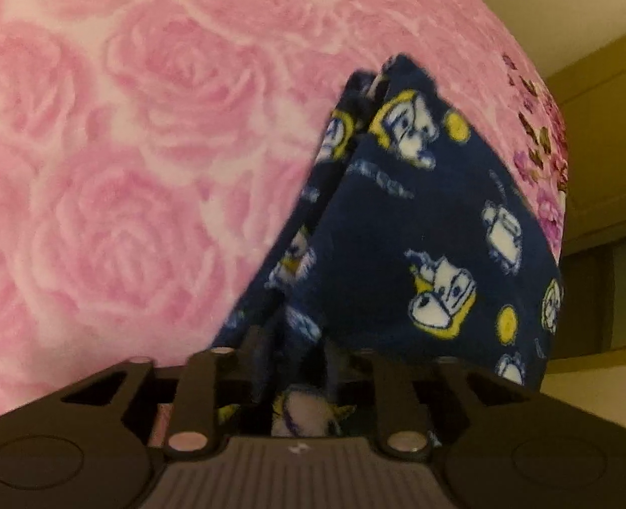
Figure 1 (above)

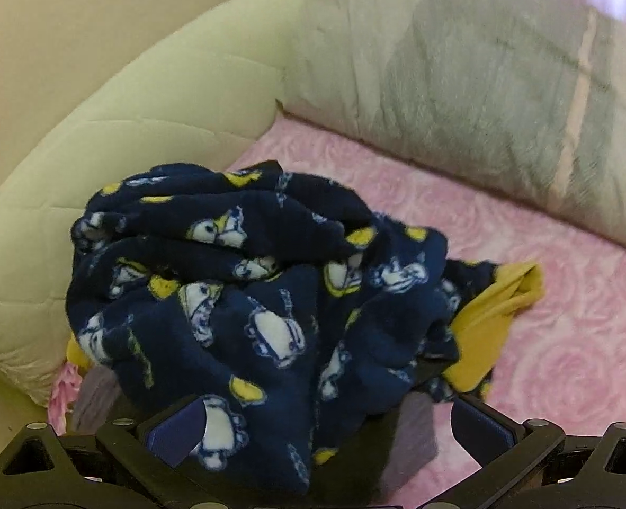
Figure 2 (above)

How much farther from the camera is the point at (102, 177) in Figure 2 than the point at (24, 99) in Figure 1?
48.5 cm.
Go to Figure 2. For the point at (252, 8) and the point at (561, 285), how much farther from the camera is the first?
36.6 cm.
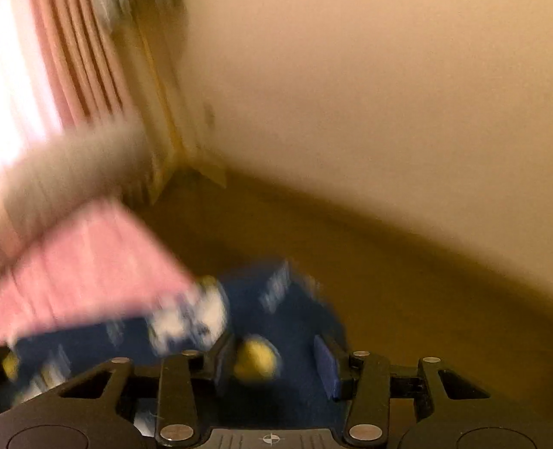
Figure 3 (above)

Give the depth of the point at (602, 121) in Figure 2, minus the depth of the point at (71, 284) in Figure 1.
27.9 cm.
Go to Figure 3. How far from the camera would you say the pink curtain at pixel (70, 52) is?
114.7 cm.
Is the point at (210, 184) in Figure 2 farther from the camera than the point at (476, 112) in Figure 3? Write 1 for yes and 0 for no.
0
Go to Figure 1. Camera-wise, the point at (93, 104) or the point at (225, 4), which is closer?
The point at (93, 104).
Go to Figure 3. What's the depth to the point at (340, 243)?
115.6 cm.
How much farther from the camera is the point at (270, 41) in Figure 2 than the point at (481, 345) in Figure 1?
60.6 cm.
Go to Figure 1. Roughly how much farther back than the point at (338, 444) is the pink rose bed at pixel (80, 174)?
12.2 cm.
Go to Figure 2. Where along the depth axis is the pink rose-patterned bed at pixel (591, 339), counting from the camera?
38.7 cm.
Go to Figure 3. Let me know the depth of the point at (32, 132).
118.0 cm.
